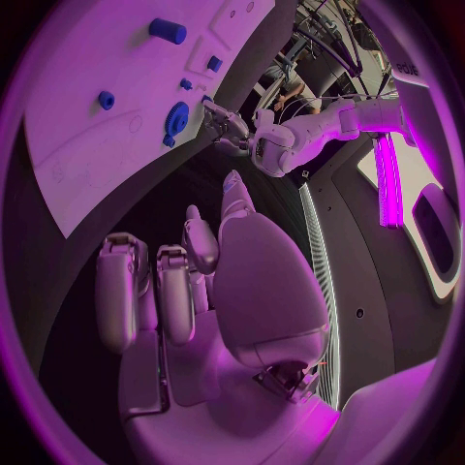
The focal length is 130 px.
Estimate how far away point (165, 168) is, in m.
0.34
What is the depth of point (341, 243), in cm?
128.9
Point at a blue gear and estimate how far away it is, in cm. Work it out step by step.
Location: (176, 120)
Edge pixels: (169, 135), (185, 104)
Size in the image = √((185 - 169)² + (135 - 104)²) = 35 px
Actual size ≈ 5.9 cm
Depth = focal length × actual size / size in the image = 130 × 5.9 / 35 = 21.9 cm
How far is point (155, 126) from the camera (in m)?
0.18
